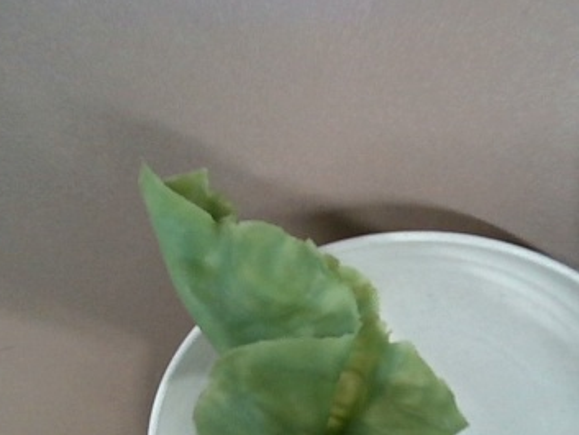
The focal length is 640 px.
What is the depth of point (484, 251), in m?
0.201
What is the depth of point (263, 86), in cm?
20.5
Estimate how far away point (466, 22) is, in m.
0.193
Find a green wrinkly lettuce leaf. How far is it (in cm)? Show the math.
Location: (315, 411)
Edge pixels: (197, 426), (341, 264)
Size in pixels = √((341 − 197)² + (426 − 264)²) = 217 px
Real size ≈ 5.0 cm
Depth = focal length × real size / size in pixels = 640 × 5.0 / 217 = 14.7 cm
